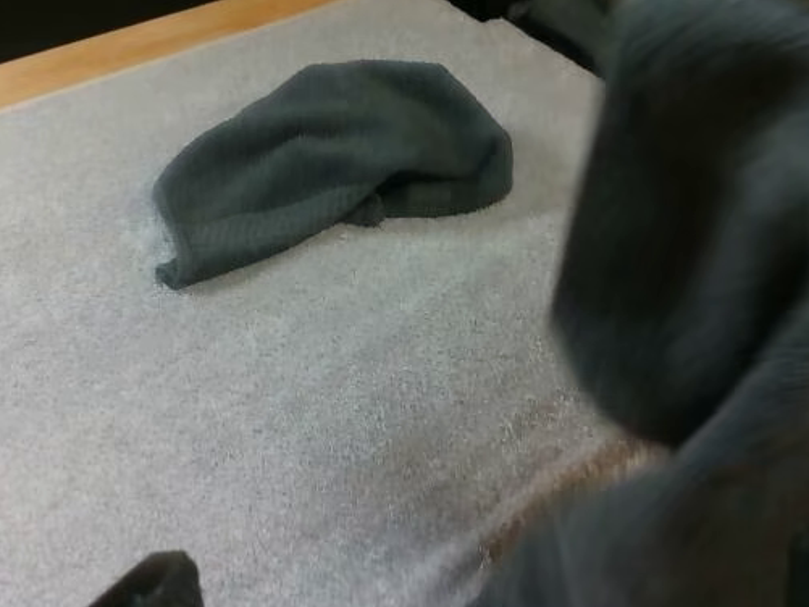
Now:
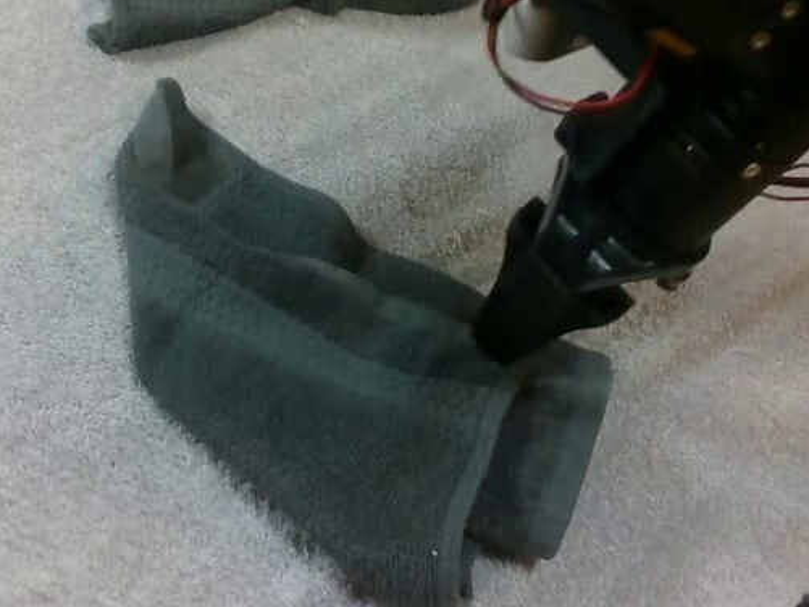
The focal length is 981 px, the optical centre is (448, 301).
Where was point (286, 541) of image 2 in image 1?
out of view
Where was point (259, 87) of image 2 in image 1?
[312, 303]
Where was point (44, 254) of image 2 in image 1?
[126, 488]
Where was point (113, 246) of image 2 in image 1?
[189, 472]
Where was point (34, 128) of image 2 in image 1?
[112, 367]
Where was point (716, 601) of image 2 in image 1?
out of view
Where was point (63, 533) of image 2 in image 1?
out of view
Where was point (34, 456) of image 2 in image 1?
out of view
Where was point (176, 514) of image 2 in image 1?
out of view
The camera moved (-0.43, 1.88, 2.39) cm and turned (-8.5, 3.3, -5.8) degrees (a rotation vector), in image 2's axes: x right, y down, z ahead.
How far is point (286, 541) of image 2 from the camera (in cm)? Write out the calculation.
Same point in image 1: out of view, so can't triangulate
Depth ≈ 34.0 cm
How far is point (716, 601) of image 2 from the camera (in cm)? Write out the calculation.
Same point in image 1: out of view, so can't triangulate
Depth ≈ 37.4 cm
